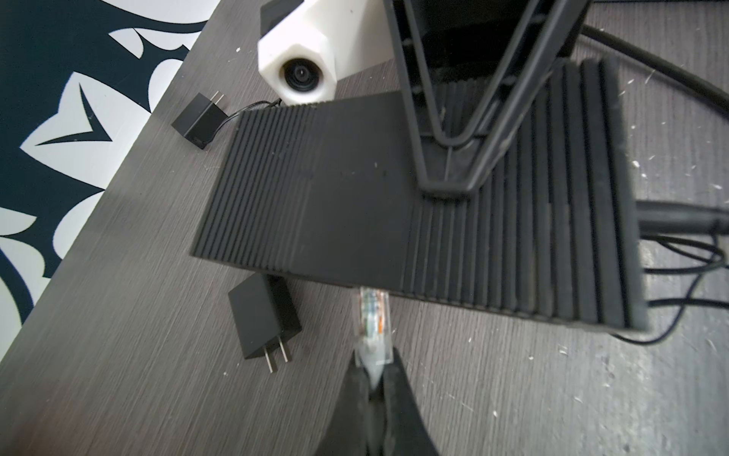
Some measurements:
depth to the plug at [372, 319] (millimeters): 83
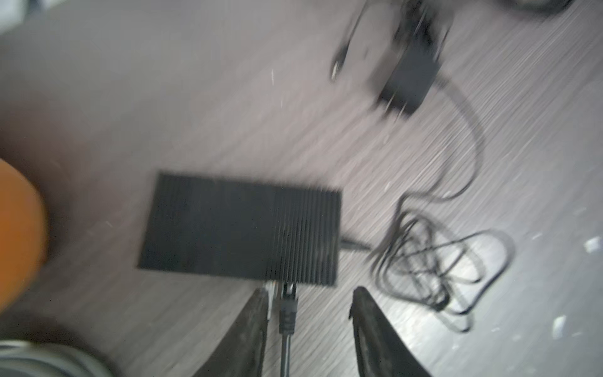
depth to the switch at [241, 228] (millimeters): 151
